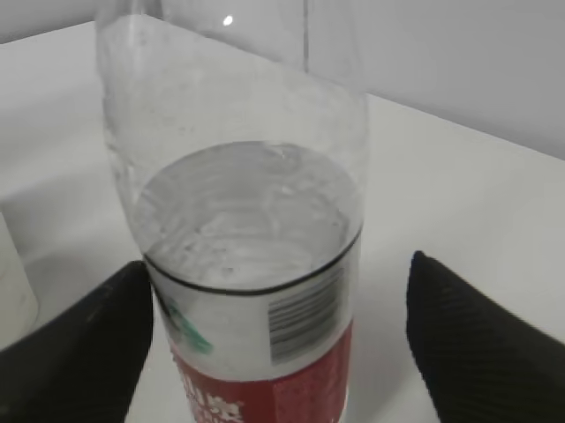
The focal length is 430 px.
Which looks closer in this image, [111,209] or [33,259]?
[33,259]

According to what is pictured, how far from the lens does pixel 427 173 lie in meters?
0.348

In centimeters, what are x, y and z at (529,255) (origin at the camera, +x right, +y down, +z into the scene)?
(15.2, 3.7, 27.1)

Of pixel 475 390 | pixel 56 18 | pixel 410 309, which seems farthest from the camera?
pixel 56 18

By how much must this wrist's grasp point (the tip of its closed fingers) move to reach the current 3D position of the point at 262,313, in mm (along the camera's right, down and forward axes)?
(-4, 3, -18)

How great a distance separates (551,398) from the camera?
0.061 m

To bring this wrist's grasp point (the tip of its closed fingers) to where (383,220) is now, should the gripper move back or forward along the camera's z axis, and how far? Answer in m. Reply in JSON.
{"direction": "forward", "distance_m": 0.182}

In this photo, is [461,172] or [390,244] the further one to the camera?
[461,172]

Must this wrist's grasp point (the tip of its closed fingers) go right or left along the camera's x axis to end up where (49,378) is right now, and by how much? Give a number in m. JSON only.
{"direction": "left", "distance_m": 0.036}

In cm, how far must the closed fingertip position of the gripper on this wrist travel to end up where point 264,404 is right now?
3.6

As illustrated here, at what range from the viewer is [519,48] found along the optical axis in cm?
35.3

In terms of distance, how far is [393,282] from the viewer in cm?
25.8

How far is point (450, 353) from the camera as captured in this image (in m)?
0.095

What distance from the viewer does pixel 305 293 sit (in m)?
0.105

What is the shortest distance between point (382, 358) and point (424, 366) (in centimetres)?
11.6

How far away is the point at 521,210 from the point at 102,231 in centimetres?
29.4

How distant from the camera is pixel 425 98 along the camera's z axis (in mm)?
434

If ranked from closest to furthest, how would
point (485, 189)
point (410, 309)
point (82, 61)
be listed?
point (410, 309) → point (485, 189) → point (82, 61)

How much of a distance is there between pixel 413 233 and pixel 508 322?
8.33 inches

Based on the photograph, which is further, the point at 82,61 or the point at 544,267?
the point at 82,61

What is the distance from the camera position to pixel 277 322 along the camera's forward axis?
107 mm

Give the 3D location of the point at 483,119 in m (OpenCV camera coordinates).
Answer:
(0.183, -0.070, 0.402)

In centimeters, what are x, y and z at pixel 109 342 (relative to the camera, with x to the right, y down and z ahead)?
(-3.7, 3.1, 9.3)

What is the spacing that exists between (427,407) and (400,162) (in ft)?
0.681

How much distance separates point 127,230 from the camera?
0.307 m

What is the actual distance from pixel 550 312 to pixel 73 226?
308mm

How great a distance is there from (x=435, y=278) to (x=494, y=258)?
7.58 inches
